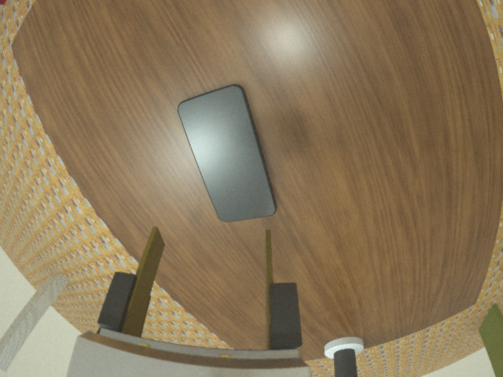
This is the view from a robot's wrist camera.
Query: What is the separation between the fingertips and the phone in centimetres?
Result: 11.3 centimetres
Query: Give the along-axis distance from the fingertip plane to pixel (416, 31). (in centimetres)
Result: 12.4 centimetres
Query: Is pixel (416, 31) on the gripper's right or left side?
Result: right
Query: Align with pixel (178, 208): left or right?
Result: left
